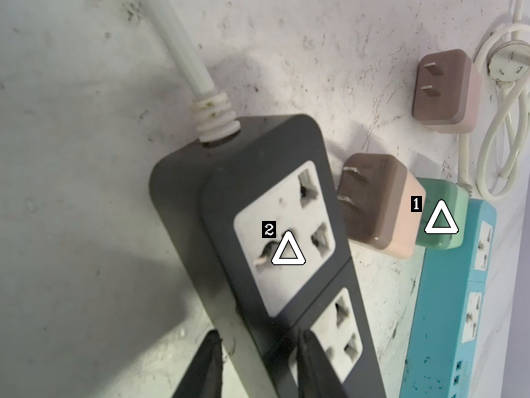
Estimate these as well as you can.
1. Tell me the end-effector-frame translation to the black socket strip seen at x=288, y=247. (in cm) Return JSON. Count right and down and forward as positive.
{"right_cm": 0.8, "down_cm": -2.8, "forward_cm": 1.2}
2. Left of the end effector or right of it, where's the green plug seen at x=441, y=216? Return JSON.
{"result": "right"}
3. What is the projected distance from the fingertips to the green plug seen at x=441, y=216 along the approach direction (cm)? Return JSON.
{"result_cm": 9.3}
